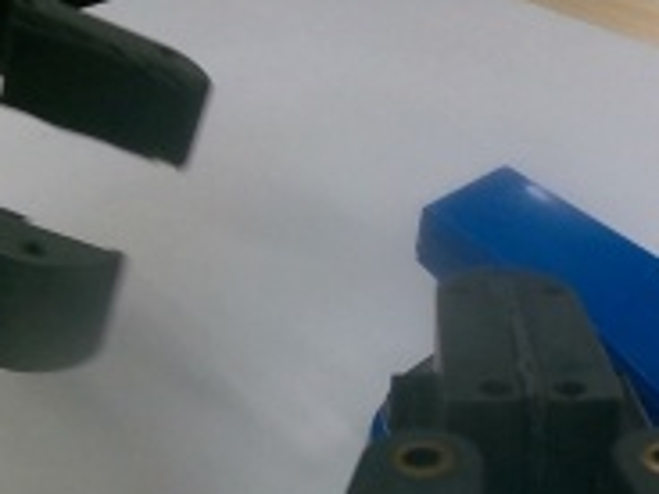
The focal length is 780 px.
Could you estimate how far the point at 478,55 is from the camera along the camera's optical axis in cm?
33.9

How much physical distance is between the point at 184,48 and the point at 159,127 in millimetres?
217

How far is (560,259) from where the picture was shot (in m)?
0.13

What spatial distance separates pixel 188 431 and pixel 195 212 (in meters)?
0.09

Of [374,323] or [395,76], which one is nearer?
[374,323]

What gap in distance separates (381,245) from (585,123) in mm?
102

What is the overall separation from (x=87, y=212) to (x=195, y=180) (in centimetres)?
3.7

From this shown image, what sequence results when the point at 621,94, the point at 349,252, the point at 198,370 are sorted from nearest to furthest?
1. the point at 198,370
2. the point at 349,252
3. the point at 621,94

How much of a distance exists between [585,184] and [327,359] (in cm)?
10.9

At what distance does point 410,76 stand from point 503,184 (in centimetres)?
19.1

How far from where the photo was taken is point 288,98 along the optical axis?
323 mm

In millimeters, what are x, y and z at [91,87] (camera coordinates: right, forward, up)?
(-49, 172, 33)

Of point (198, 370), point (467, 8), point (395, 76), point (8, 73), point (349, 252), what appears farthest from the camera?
point (467, 8)

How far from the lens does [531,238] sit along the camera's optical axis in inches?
5.31

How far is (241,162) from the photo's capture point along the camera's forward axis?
28.5cm

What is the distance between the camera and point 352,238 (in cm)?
24.1

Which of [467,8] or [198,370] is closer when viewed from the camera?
[198,370]

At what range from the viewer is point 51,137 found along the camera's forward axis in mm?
317

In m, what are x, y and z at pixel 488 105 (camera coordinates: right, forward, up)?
(0.062, 0.300, 0.055)

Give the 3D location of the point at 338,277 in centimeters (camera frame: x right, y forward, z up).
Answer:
(0.3, 22.5, -0.9)

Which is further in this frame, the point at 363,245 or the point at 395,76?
the point at 395,76

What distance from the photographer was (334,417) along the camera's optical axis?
18.3 cm

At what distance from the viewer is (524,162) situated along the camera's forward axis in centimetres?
26.3
